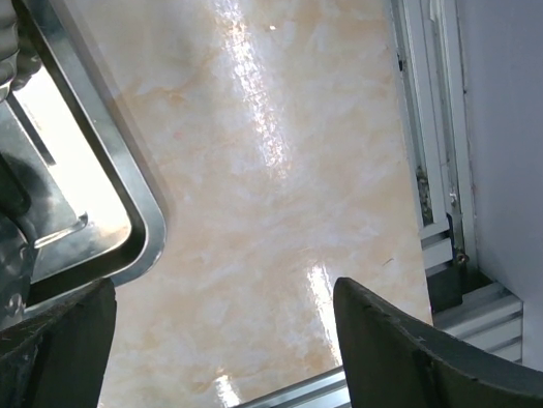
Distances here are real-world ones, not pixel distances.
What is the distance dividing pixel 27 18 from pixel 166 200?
0.117 meters

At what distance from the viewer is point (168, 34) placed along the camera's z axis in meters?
0.227

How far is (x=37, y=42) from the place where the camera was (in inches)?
8.28

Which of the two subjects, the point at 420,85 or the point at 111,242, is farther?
the point at 420,85

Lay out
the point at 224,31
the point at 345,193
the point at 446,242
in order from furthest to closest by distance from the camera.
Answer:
1. the point at 446,242
2. the point at 345,193
3. the point at 224,31

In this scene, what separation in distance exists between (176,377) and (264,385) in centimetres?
7.3

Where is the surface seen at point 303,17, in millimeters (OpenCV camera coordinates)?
(16, -98, 240)

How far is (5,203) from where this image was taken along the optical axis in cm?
24.3

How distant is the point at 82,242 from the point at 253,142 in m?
0.120

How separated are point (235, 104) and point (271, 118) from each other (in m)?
0.023

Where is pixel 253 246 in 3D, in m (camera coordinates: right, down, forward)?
(-0.012, 0.028, 0.295)

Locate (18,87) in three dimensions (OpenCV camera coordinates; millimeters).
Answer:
(-129, -59, 218)

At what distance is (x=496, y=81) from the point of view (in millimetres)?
309

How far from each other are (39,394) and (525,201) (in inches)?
13.31

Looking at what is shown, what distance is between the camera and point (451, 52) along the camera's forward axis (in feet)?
1.047

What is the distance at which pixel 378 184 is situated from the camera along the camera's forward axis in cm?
29.7

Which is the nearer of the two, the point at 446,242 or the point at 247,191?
the point at 247,191

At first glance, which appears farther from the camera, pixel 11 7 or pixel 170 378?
pixel 170 378

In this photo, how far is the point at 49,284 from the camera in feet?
0.879

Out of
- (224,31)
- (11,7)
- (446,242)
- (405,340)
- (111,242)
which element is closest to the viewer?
(405,340)

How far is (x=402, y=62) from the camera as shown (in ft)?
0.970

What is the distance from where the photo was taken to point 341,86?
0.262 metres

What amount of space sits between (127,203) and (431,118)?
0.696ft
